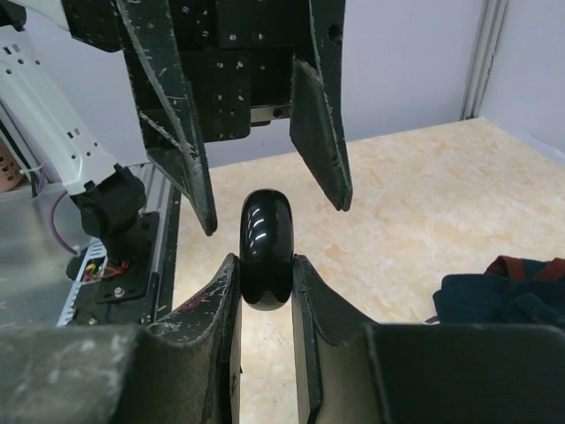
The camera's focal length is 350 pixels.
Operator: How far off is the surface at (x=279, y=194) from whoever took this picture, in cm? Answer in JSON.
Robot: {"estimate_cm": 13.5}
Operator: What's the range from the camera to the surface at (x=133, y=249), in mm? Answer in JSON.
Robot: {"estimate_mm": 536}
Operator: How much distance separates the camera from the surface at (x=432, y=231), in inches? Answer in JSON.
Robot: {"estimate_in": 20.9}
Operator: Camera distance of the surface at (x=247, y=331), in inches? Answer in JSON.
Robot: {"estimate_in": 17.0}
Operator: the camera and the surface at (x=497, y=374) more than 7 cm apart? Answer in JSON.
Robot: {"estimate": false}
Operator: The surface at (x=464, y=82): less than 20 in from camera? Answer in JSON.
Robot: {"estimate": false}
